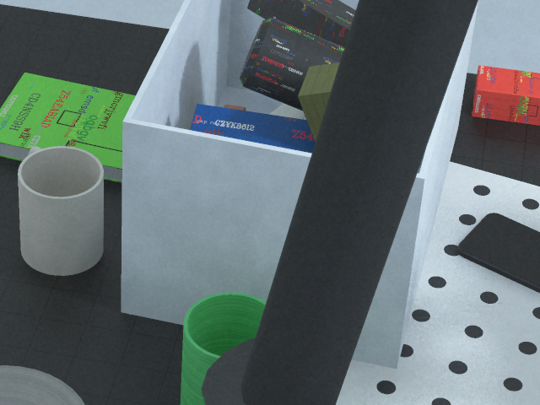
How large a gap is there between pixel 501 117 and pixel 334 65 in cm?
38.4

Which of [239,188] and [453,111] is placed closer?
[239,188]

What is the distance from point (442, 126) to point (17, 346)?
43.0 cm

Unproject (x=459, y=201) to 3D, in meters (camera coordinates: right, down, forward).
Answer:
(0.192, -0.001, 1.791)

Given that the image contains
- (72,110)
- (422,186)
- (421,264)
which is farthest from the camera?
(72,110)

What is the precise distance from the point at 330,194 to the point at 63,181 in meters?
0.596

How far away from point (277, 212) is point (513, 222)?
33.7 centimetres

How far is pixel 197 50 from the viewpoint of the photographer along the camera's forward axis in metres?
1.724

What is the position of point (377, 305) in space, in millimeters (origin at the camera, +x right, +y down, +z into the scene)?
(95, 90, 1555)

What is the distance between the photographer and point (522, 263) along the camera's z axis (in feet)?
5.606

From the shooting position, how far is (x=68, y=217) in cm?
162.4

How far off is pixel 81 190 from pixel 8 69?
283mm

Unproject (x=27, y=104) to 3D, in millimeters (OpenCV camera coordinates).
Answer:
(-253, -103, 1844)

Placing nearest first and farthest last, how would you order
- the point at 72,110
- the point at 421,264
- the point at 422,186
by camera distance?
the point at 422,186, the point at 421,264, the point at 72,110

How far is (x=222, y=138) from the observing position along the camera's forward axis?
148.4 cm

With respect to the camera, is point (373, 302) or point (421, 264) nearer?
point (373, 302)

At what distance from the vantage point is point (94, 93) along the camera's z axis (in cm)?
186.6

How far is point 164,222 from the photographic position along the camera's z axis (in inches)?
61.15

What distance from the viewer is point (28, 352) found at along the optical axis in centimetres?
158.6

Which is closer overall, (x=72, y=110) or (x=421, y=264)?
(x=421, y=264)

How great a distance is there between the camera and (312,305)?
1195 millimetres

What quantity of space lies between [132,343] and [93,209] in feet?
0.434

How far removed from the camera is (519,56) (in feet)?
10.483
